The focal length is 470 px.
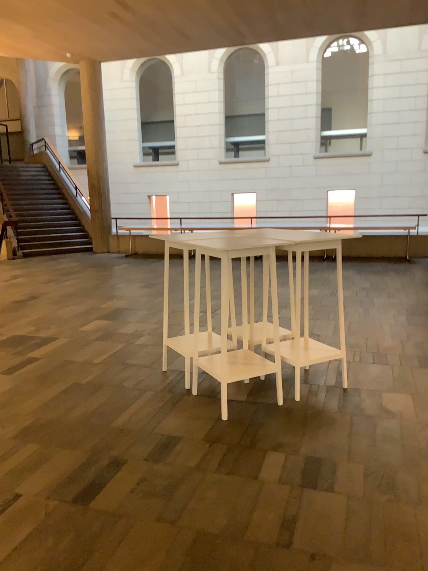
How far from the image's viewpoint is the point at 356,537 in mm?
2082

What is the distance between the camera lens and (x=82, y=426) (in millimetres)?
3135

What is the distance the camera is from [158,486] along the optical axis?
247cm

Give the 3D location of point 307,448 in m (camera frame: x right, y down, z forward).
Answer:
(0.56, 1.00, 2.81)

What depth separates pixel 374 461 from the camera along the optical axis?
8.68ft

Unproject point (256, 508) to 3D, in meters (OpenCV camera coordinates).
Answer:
(0.21, 1.10, 2.28)

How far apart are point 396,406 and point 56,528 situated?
231 cm

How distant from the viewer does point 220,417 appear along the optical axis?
10.4ft

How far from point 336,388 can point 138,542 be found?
6.68ft

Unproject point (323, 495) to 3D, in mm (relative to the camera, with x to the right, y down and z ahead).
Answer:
(551, 1080, 2369)

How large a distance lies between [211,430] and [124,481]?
732 mm

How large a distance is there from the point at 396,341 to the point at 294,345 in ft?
4.83

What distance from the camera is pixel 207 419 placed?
10.6 ft

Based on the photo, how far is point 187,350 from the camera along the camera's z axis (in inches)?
143

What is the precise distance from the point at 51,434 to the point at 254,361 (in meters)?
1.46

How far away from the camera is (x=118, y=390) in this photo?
12.1ft

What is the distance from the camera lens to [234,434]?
301 centimetres
